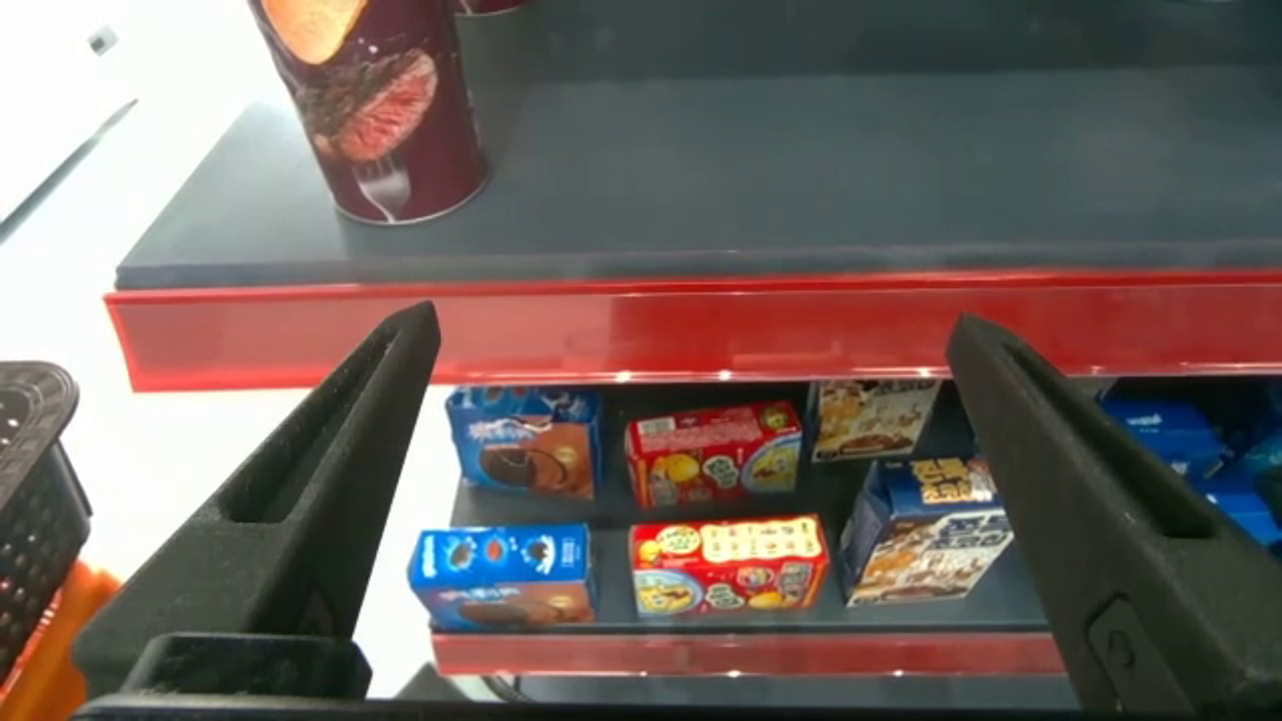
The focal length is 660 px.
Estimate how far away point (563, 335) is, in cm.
24.0
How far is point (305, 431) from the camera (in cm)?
9.0
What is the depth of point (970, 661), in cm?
54.3
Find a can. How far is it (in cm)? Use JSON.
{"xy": [367, 59], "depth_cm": 20.8}
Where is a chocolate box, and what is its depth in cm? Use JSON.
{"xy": [501, 579], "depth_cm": 46.3}
